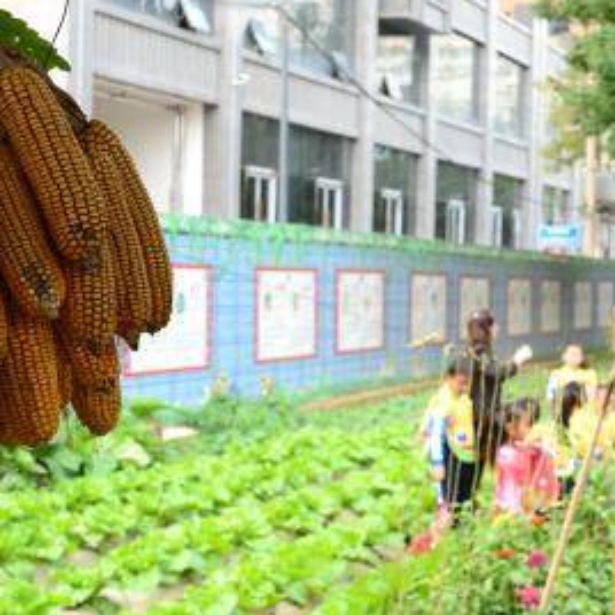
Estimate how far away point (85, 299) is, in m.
1.58
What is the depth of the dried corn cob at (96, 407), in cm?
170.1
